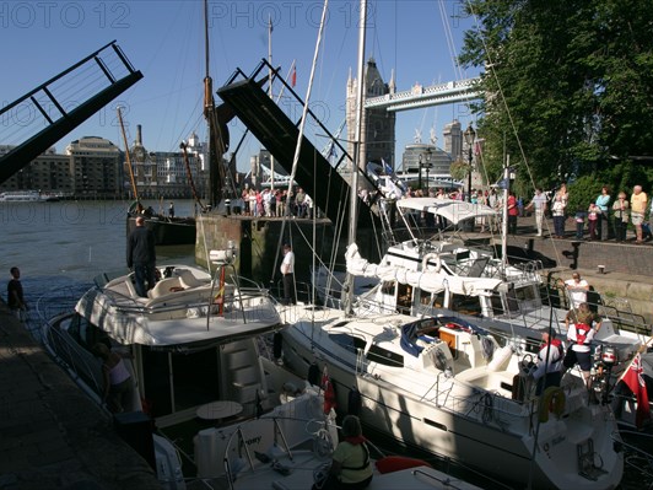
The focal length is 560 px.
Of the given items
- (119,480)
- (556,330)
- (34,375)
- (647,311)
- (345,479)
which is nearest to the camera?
(119,480)

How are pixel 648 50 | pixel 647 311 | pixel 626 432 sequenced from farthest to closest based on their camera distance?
pixel 648 50, pixel 647 311, pixel 626 432

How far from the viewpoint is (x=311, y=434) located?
23.6 ft

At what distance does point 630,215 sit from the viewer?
1768cm

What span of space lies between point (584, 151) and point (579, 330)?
41.9 feet

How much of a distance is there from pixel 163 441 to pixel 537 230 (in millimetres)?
17853

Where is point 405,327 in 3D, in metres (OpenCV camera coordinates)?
(1.38, 1.44, 9.71)

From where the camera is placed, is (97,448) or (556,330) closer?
(97,448)

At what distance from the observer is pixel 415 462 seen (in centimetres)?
610

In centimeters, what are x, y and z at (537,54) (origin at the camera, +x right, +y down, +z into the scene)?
(769, -695, 2028)

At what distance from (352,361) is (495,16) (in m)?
18.4

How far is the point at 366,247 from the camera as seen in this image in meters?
21.7

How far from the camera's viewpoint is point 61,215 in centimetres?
7139

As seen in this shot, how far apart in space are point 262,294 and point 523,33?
16.8m

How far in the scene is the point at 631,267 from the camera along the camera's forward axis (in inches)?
637

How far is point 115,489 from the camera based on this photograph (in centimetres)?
372

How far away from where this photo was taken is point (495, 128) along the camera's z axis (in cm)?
2287

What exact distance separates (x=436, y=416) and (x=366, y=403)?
1421 mm

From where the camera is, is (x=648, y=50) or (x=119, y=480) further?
(x=648, y=50)

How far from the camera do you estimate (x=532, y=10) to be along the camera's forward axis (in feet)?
68.0

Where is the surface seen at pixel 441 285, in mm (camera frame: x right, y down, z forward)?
(2459, 868, 11893)

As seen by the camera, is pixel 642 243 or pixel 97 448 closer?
pixel 97 448

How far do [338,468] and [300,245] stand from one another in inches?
718
